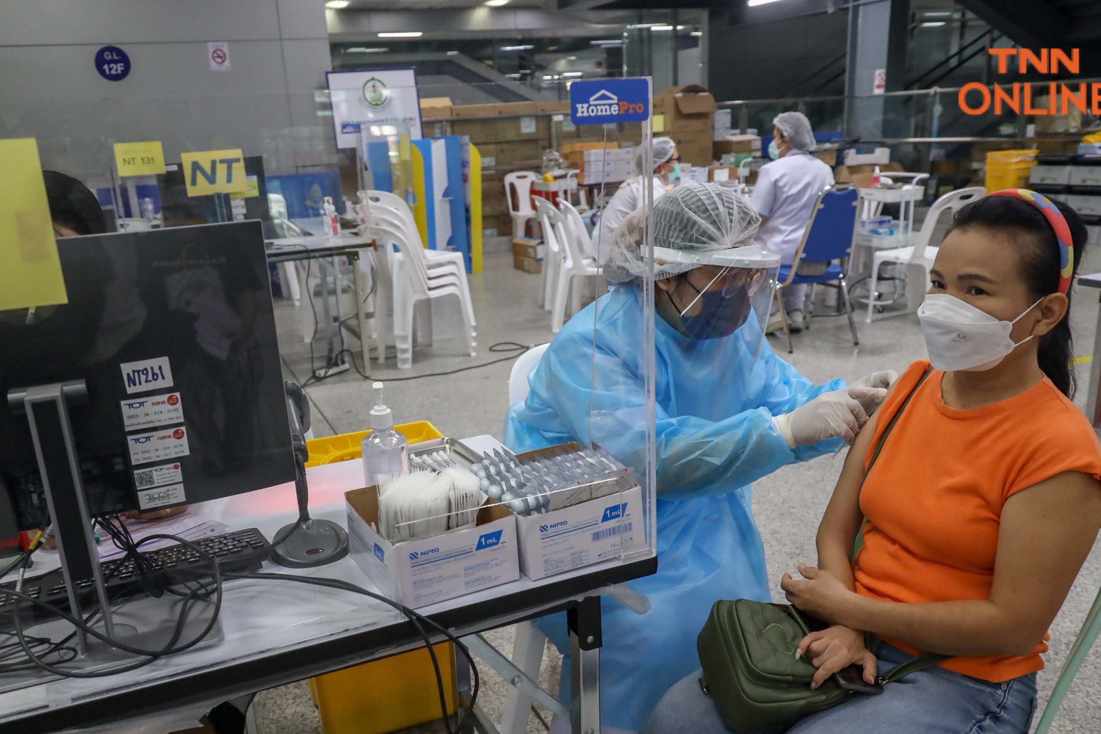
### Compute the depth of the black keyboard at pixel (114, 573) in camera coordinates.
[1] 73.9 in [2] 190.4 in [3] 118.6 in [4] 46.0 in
4

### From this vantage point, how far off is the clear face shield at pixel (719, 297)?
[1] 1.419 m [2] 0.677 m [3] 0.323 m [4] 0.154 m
1

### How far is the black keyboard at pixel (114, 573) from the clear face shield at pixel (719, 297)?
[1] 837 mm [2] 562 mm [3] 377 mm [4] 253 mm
1

